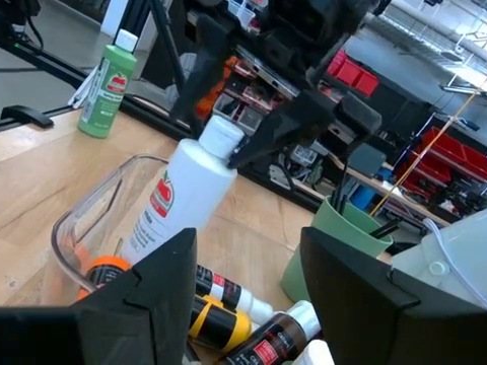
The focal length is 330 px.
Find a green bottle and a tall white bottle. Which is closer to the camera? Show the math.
Green bottle: at (116, 67), depth ≈ 46.9 cm
Tall white bottle: at (197, 180), depth ≈ 25.0 cm
Depths: 25.0 < 46.9
Closer to the camera: tall white bottle
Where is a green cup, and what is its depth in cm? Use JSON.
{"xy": [350, 227], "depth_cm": 34.1}
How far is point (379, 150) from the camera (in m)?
2.031
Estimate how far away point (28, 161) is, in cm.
37.7
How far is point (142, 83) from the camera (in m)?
3.439
